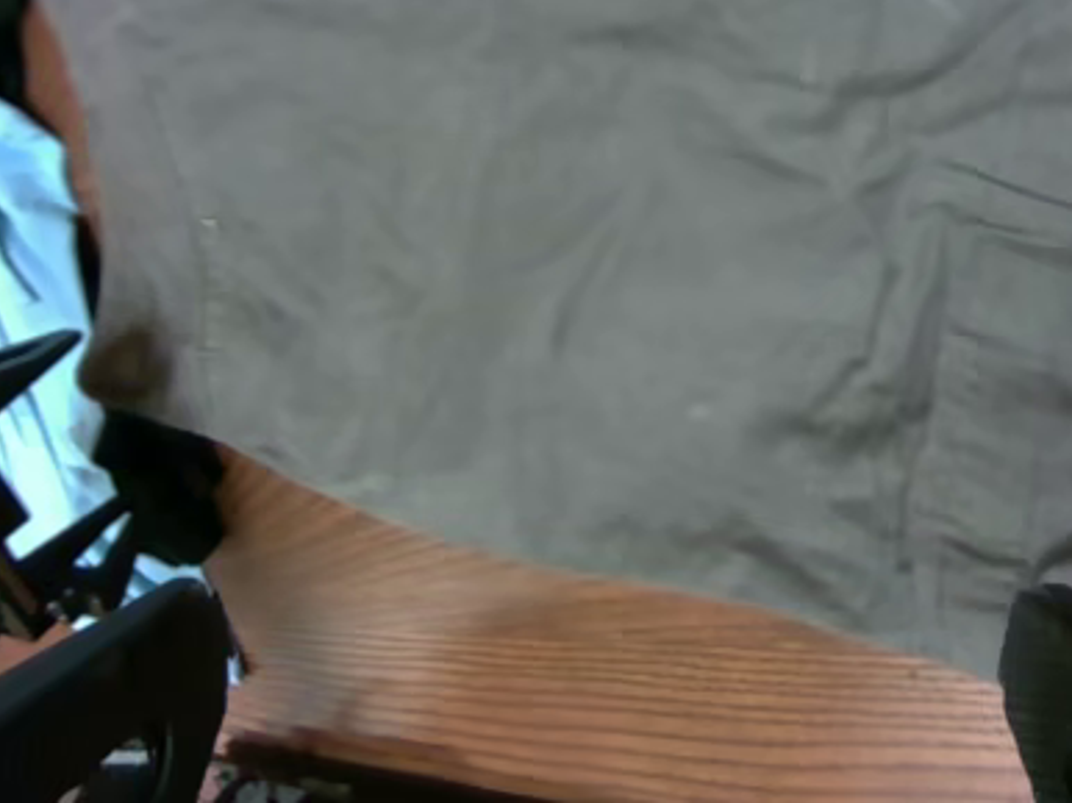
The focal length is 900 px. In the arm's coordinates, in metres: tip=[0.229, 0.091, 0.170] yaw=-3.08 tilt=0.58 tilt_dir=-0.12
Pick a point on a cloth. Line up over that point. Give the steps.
Cloth: pixel (662, 126)
Going straight down, the gripper lands at: (982, 254)
Gap right in the image ≈ -0.099 m
Gap up in the image ≈ 0.023 m
Image right, in the arm's axes = (cos(yaw), sin(yaw)) = (cos(-3.08), sin(-3.08)) = (-0.998, -0.062)
Image up, in the arm's axes = (-sin(yaw), cos(yaw)) = (0.062, -0.998)
Move = gap right × image right + gap up × image up = -0.099 × (-0.998, -0.062) + 0.023 × (0.062, -0.998) = (0.100, -0.017) m
Goal = tip + move = (0.229, 0.091) + (0.100, -0.017) = (0.329, 0.074) m
Distance to move = √(0.100² + (-0.017)²) = 0.101 m
Lined up before the move (within 0.02 m)? 0.101 ≥ 0.02, so no
